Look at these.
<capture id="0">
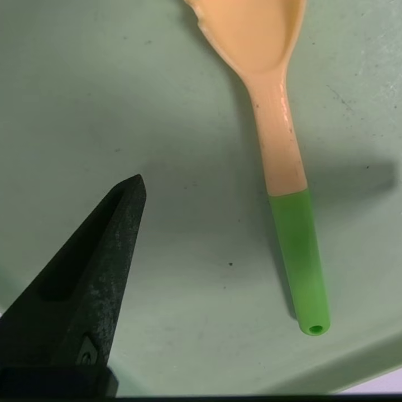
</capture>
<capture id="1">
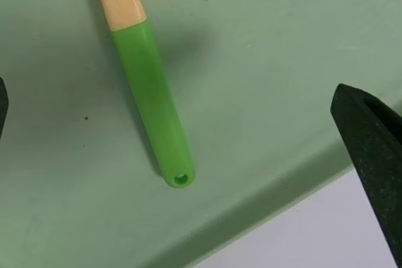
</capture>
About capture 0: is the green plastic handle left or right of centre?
Right
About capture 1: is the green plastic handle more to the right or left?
Left
